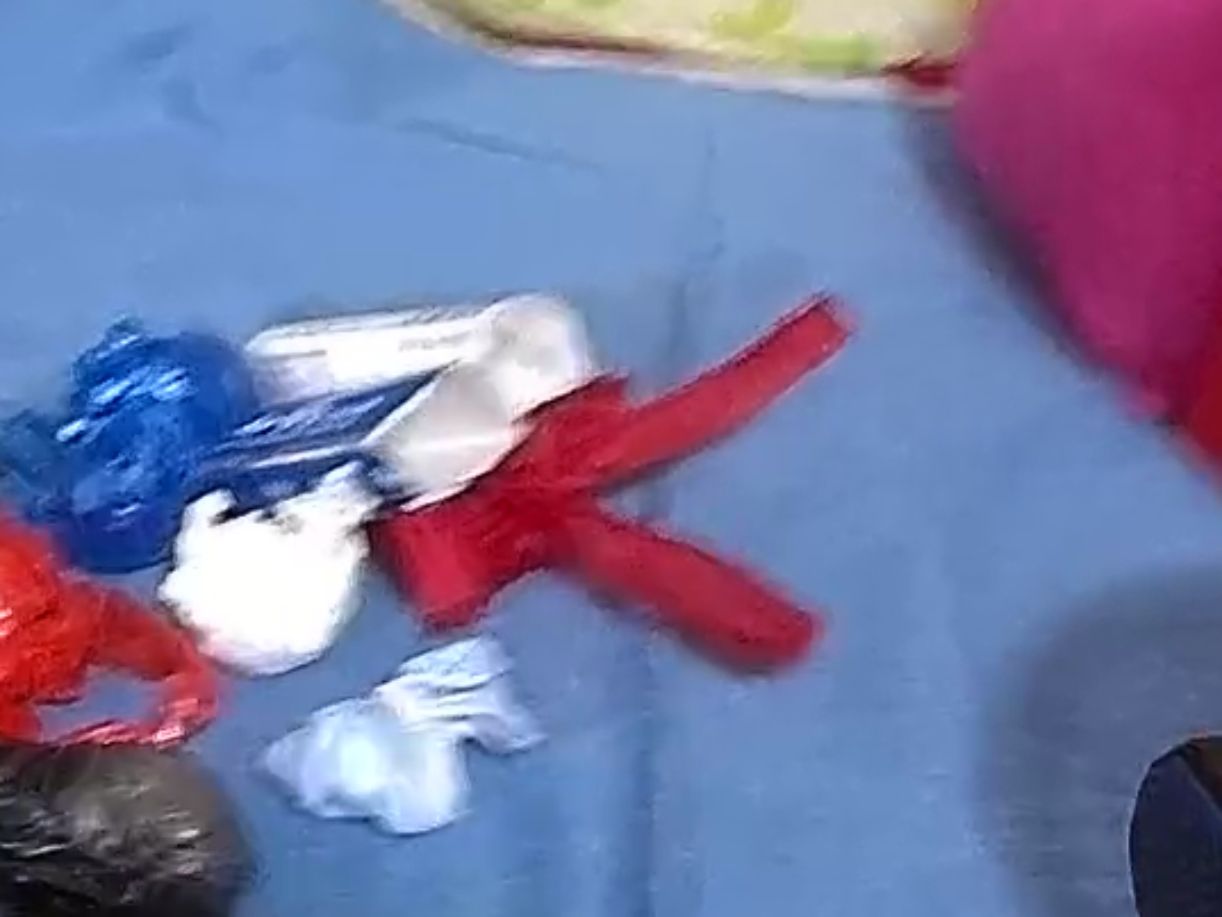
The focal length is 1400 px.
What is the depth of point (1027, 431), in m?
0.59
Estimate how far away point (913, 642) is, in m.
0.47
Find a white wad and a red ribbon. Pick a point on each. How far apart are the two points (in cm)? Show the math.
White wad: pixel (265, 588), depth ≈ 43.5 cm
Red ribbon: pixel (545, 515), depth ≈ 47.6 cm
Gap across the image ≈ 9.1 cm
Depth gap = 47.6 - 43.5 = 4.1 cm
Distance = sqrt(gap across the image^2 + depth gap^2) = sqrt(9.1^2 + 4.1^2) = 10.0 cm
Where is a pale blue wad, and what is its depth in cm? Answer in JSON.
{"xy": [406, 747], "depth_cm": 39.6}
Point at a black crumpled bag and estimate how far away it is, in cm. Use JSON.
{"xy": [92, 858], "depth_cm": 33.5}
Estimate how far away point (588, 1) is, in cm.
100.6
